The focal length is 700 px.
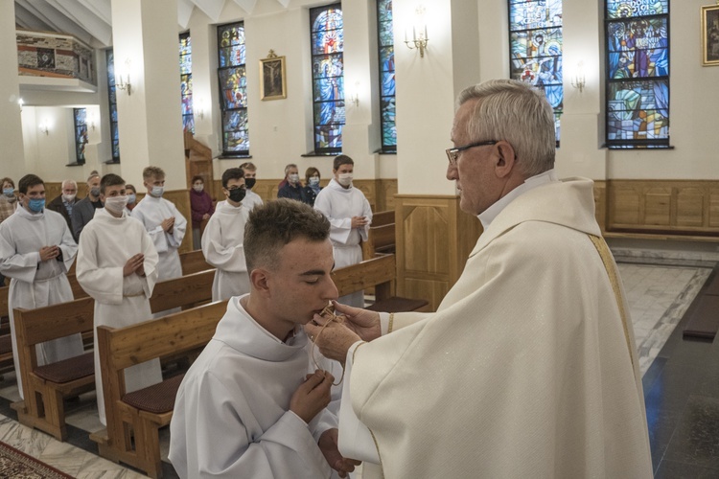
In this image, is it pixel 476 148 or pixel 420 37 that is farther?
pixel 420 37

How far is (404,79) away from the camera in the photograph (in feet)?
25.6

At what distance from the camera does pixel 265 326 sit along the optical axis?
2.01 metres

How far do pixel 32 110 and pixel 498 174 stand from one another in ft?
73.4

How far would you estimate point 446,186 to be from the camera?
763 cm

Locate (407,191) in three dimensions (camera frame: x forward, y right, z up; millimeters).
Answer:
(7984, 556, 556)

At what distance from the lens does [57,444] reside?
4977mm

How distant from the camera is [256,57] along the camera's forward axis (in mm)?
16203

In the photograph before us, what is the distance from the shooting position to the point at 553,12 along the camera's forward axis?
1293 cm

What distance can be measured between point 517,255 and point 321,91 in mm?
14715

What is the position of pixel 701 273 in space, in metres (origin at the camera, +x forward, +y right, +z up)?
(10.43, 5.13, -0.51)

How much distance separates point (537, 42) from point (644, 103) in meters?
2.32

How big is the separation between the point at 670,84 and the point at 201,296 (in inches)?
359

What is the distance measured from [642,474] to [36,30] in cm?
1822

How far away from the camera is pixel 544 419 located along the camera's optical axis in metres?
1.55

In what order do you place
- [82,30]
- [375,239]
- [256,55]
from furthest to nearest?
[82,30] > [256,55] > [375,239]

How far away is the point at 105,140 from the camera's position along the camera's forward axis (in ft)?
64.7

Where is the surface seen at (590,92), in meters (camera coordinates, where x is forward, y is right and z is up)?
(12.16, 4.03, 2.57)

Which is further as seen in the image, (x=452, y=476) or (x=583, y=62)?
(x=583, y=62)

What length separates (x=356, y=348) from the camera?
180 cm

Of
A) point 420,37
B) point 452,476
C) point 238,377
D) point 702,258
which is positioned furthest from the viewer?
point 702,258

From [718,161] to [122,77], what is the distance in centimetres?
961

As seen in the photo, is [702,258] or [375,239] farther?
[702,258]
